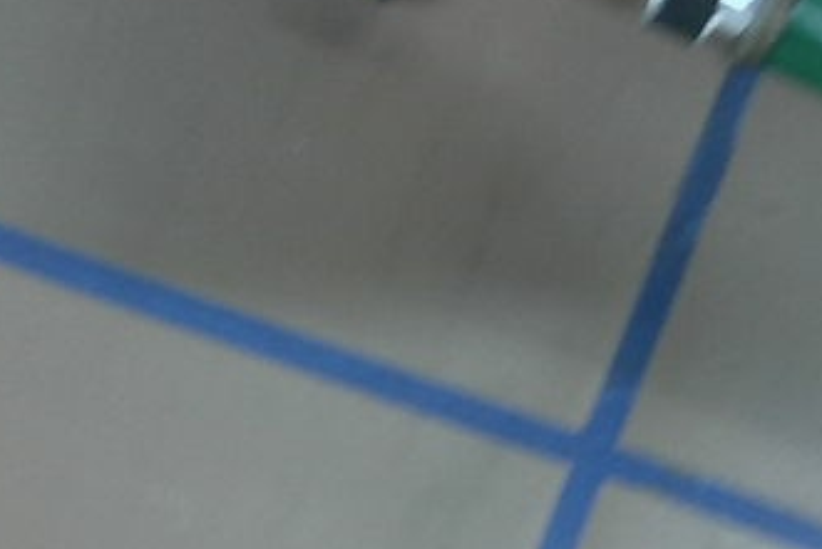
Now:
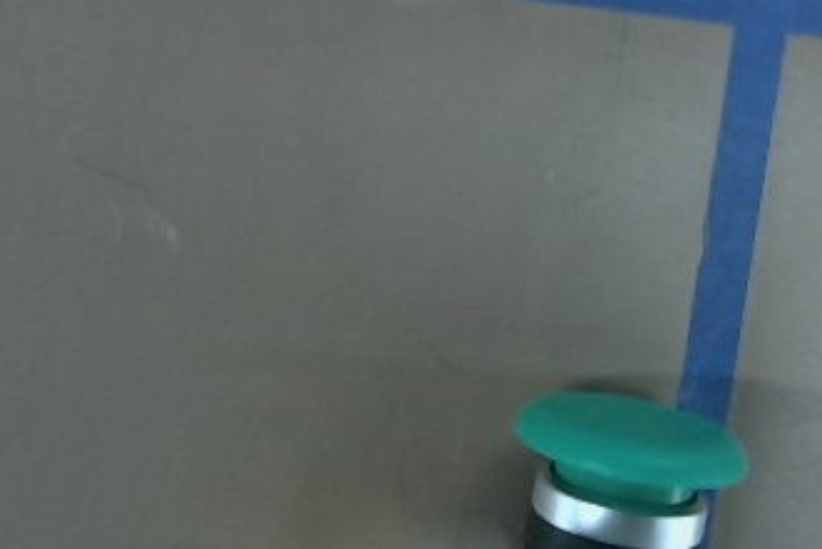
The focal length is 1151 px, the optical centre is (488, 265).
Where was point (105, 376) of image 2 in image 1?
out of view
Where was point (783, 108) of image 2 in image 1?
[591, 522]
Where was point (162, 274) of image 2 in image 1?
[173, 538]
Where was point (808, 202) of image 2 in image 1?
out of view
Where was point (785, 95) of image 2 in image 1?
[594, 514]
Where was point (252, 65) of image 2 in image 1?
[258, 425]
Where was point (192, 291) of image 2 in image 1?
out of view
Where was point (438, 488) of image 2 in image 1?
out of view
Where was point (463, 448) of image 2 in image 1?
out of view
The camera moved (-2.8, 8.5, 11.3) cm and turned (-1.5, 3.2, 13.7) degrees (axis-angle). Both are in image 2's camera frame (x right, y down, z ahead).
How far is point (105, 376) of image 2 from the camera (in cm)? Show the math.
Match in image 1: out of view, so can't triangulate
Depth by eye ≈ 19.9 cm
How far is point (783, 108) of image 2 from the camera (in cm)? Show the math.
Match in image 1: (591, 522)
Lens distortion: small
Corrected for the turn = (591, 522) rotated by (1.5, -3.2, -13.7) degrees = (580, 466)
Parallax in y = 466 - 108 = 358 px
Pixels from centre = 466 - 265 = 201 px
Depth = (focal length × move down - pixels from centre × move ahead) / parallax = (1151 × 8.5 - 201 × 11.3) / 358 = (9783.5 - 2271.3) / 358 = 7512.2 / 358 = 21.0 cm
